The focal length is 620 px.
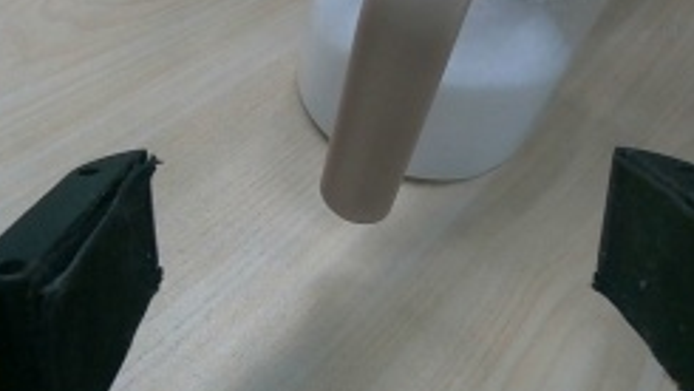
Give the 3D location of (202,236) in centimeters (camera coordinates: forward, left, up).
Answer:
(16.3, 3.8, -1.1)

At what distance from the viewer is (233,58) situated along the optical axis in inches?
8.00

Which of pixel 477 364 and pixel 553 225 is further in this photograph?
pixel 553 225

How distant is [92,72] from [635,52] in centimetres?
20.2

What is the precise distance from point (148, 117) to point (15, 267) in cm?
12.2

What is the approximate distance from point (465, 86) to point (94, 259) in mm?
104

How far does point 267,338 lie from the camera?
150 mm

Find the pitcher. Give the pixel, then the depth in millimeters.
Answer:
[468,69], 147 millimeters

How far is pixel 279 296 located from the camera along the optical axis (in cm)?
15.7

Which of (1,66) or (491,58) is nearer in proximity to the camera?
(491,58)

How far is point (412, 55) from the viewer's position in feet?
0.351

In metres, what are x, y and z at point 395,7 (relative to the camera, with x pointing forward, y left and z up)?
(0.102, -0.008, 0.032)

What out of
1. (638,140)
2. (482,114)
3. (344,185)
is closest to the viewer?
(344,185)

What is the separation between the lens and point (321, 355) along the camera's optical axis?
0.150m

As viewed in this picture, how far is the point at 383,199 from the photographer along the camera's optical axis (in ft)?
0.449

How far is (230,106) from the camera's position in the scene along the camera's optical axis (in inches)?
7.51

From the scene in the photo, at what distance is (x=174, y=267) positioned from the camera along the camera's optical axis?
156 mm

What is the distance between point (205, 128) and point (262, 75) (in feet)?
0.098
